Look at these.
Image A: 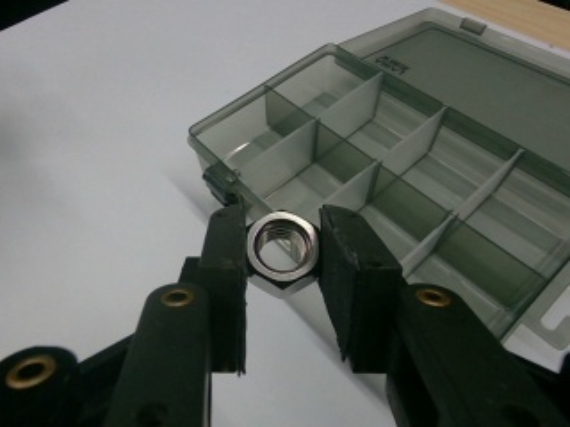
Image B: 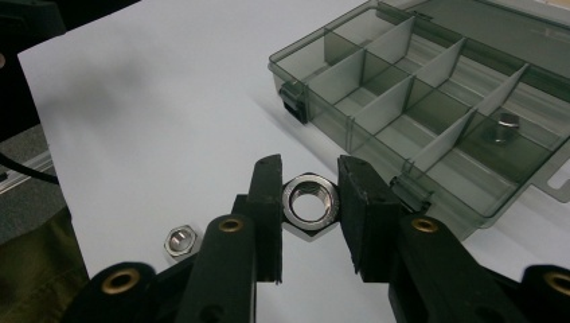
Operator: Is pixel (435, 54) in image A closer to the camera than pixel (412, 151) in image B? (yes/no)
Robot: No
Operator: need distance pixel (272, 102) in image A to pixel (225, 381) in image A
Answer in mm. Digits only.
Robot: 178
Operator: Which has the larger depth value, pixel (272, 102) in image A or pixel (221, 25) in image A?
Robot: pixel (221, 25) in image A
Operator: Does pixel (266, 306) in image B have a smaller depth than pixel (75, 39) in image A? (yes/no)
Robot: Yes
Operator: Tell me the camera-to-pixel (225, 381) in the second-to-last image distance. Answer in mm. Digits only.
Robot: 196
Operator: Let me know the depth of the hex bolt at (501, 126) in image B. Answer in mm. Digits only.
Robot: 180
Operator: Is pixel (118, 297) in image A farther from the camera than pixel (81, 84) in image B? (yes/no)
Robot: No
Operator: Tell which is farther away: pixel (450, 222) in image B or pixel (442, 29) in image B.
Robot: pixel (442, 29) in image B
